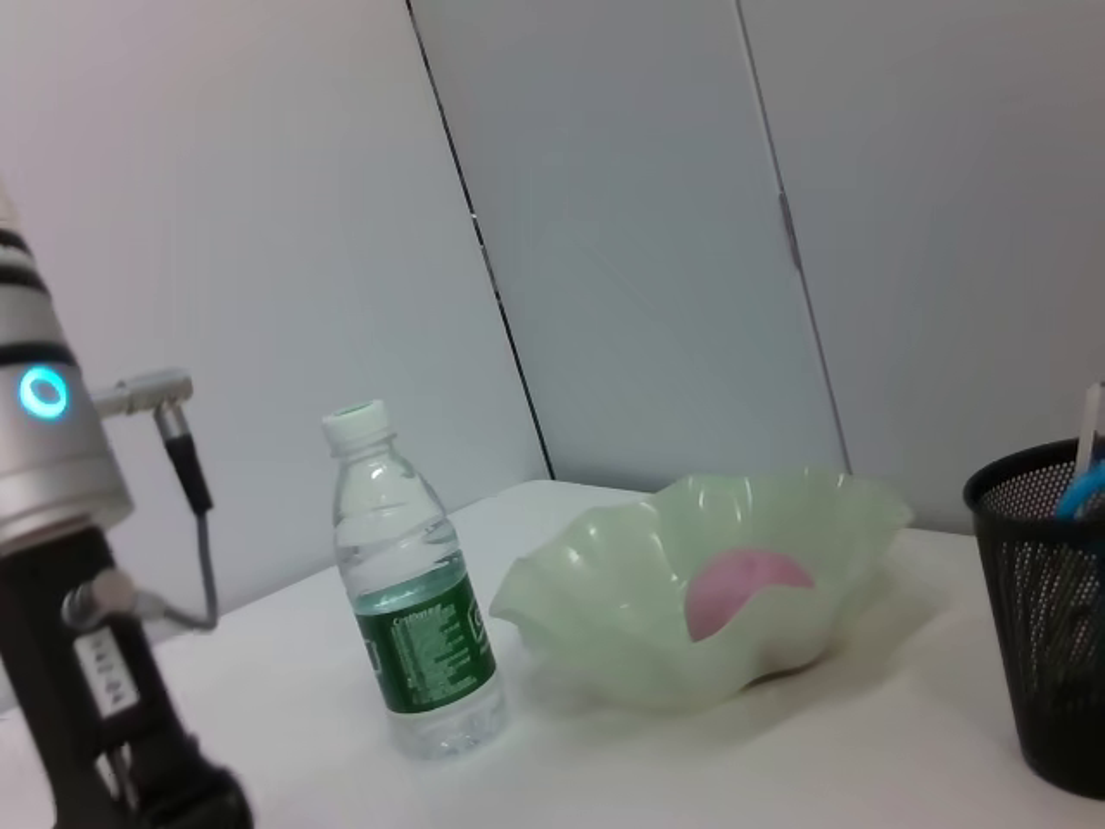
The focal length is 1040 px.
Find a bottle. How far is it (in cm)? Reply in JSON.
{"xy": [401, 560], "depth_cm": 50.0}
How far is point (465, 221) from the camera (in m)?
0.963
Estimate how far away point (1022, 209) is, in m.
0.507
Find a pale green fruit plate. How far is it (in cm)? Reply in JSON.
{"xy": [593, 600], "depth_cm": 59.9}
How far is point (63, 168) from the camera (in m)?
0.799
